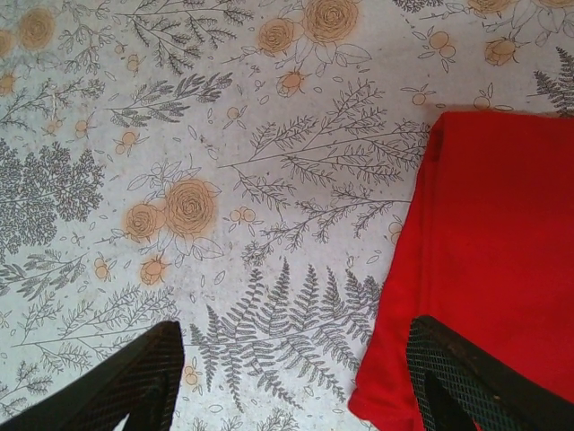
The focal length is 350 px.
[request] How far is the red cloth at pixel [502, 260] from me, looking through this camera in mm? Reply in plain English.
[reply] Maybe 199 millimetres.
[request] How far is point [436, 282] from me, looking through this camera in mm? Reply in plain English.
[reply] Maybe 205 millimetres.
[request] How far is point [163, 290] from me, looking through this camera in mm? Reply in plain English.
[reply] Maybe 261 millimetres.
[request] How far is point [102, 171] from me, looking through this camera in mm? Reply in plain English.
[reply] Maybe 279 millimetres.
[request] How far is point [313, 82] from me, looking through this camera in mm? Reply in plain English.
[reply] Maybe 248 millimetres.
[request] How far is point [194, 164] from me, looking through this camera in mm? Reply in plain English.
[reply] Maybe 262 millimetres.
[request] How far off is point [142, 371] from whoever took this picture in mm? Reply in plain English.
[reply] About 71 millimetres from the camera.
[request] From the camera, how far is point [326, 222] in mm? Reply in plain English.
[reply] I'd estimate 239 millimetres.
